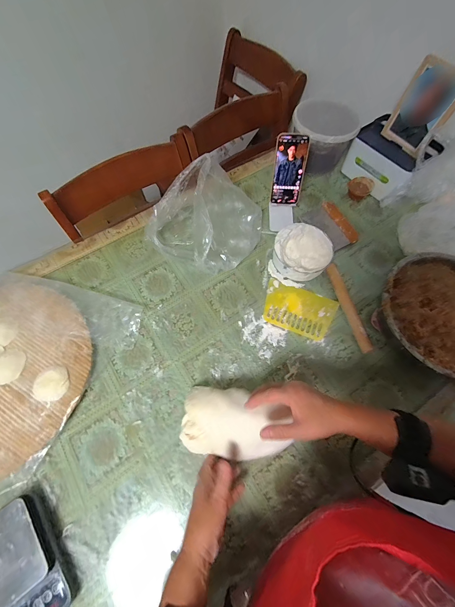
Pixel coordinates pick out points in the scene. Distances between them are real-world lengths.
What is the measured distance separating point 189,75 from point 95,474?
168.0 cm

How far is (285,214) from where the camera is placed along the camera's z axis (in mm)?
744

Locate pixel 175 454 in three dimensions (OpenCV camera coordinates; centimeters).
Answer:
(-9.9, 28.8, 49.3)

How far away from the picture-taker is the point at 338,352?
577 mm

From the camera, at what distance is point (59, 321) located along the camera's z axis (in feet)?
1.878

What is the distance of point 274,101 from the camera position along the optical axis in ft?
2.722

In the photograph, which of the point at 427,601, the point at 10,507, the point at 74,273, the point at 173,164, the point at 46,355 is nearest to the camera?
the point at 427,601

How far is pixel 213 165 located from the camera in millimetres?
618

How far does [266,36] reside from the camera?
1.019 m

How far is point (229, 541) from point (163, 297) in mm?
485

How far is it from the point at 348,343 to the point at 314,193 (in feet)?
1.497

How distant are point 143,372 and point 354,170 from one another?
31.52 inches

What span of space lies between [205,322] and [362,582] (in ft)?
1.499

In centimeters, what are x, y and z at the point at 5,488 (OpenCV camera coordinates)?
(-39.0, 32.4, 45.5)

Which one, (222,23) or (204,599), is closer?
(204,599)

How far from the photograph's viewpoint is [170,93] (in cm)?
138.4

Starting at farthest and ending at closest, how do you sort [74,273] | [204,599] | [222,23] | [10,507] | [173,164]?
[222,23] > [173,164] > [74,273] > [10,507] > [204,599]

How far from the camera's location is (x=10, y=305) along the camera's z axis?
584mm

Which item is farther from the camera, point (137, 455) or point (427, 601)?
point (137, 455)

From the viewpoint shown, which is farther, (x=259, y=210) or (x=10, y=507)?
(x=259, y=210)

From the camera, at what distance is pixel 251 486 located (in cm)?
47.4

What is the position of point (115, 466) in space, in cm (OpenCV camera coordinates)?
(-21.0, 30.5, 48.4)

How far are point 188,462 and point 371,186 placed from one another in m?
0.839
